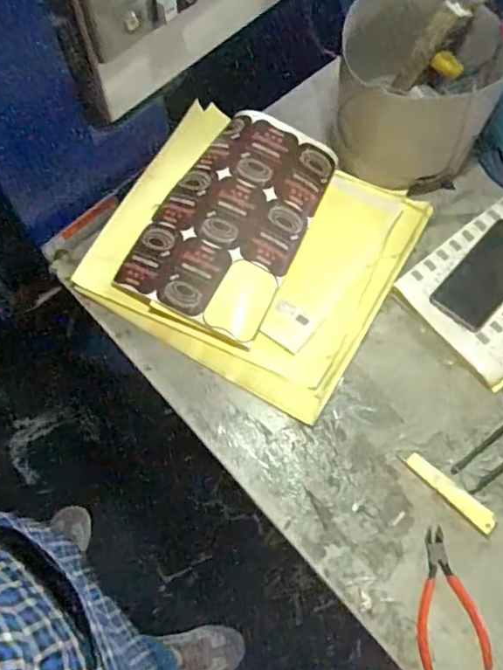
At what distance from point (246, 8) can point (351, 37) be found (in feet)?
0.494

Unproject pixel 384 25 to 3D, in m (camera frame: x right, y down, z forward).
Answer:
(0.182, -0.423, 0.800)

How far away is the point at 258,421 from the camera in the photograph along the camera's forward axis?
30.12 inches

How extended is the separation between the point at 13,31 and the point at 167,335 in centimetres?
40.2

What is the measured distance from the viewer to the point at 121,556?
1267 millimetres

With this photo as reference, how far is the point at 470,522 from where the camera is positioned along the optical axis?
718 mm

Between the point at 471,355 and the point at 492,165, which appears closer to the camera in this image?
the point at 471,355

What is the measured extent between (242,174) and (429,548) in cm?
53.8

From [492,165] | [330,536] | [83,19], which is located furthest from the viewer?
[492,165]

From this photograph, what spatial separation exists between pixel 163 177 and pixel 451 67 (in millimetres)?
441

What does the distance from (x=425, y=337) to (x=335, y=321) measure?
0.412ft

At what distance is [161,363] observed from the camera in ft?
2.613

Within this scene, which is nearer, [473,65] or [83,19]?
[83,19]

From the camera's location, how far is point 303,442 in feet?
2.486

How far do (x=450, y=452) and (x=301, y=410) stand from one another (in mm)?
191

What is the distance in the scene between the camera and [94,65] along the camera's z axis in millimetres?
634

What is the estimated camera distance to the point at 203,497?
1308mm

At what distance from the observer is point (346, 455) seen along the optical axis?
754 millimetres

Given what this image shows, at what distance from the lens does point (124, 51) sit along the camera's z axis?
25.39 inches

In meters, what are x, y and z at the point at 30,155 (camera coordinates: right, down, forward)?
(-0.280, -0.227, 0.723)

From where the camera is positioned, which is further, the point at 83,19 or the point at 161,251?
the point at 161,251

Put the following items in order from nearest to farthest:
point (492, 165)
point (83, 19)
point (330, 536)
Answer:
point (83, 19) → point (330, 536) → point (492, 165)

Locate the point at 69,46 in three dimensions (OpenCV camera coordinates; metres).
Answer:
(-0.192, -0.303, 0.599)
